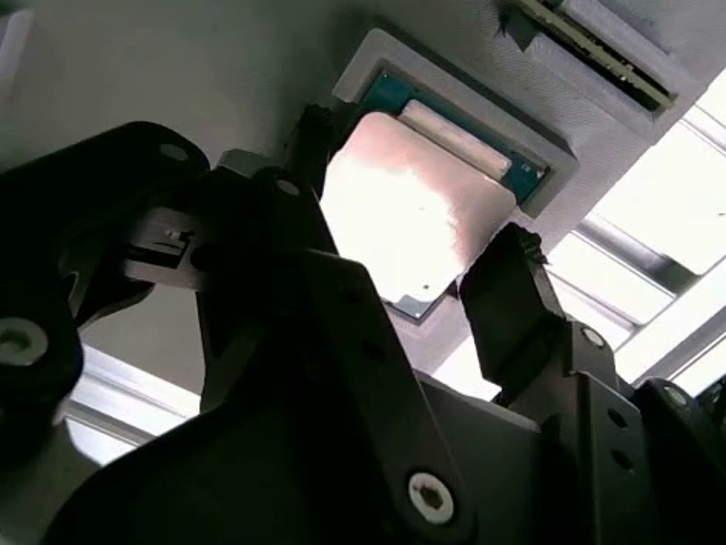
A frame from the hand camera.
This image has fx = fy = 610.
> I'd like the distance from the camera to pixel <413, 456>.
About 67 millimeters from the camera.
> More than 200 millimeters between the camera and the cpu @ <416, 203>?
no
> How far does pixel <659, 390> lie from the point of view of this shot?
The depth is 107 millimeters.
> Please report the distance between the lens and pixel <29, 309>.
It's 67 millimeters away.
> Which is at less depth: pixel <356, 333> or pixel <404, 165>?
Pixel <356, 333> is in front.
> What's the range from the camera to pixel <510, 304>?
Approximately 135 millimeters.
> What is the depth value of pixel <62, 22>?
Estimated at 138 millimeters.
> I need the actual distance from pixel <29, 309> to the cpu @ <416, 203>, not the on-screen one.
Close to 91 millimeters.
